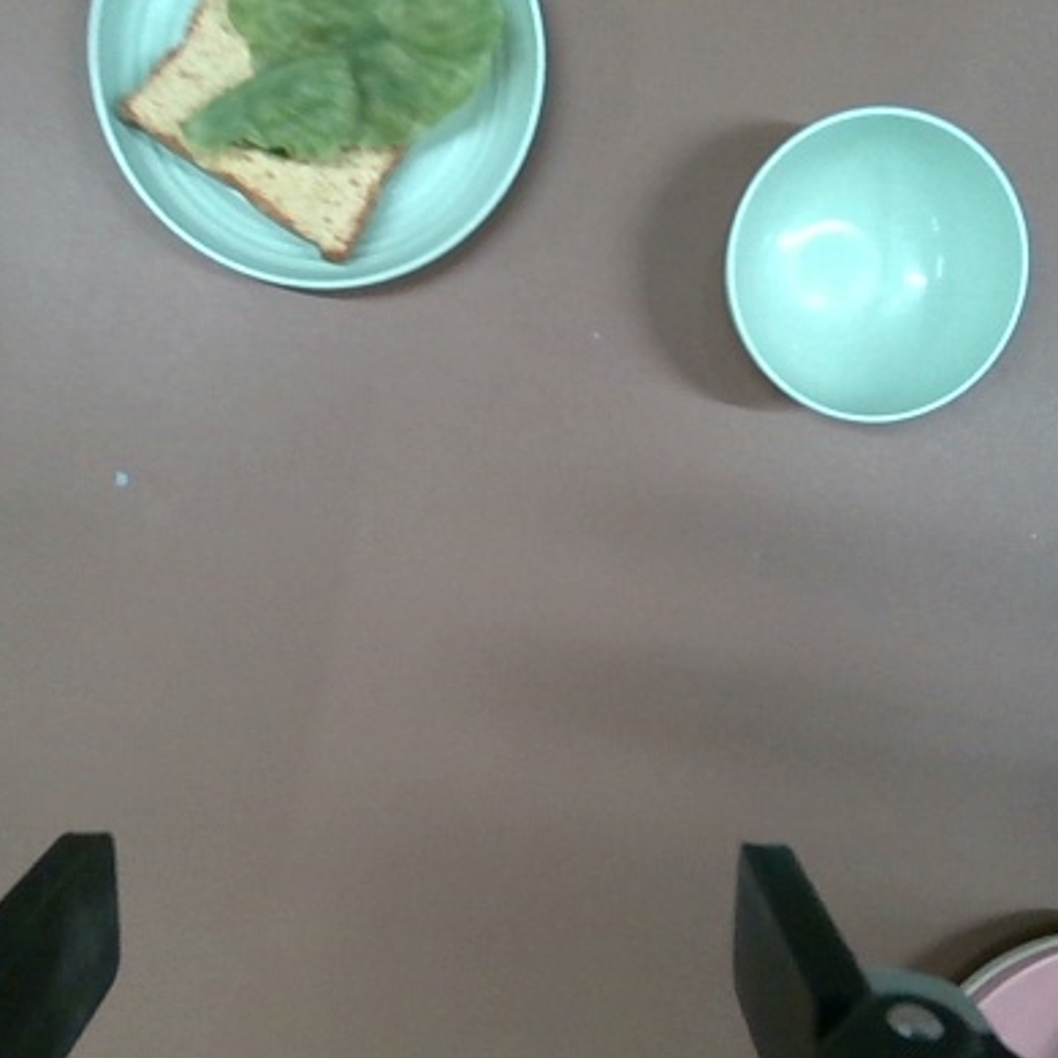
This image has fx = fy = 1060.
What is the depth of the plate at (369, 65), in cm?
46.3
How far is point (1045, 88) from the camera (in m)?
0.499
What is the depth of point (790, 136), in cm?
49.5
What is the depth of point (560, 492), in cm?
51.1
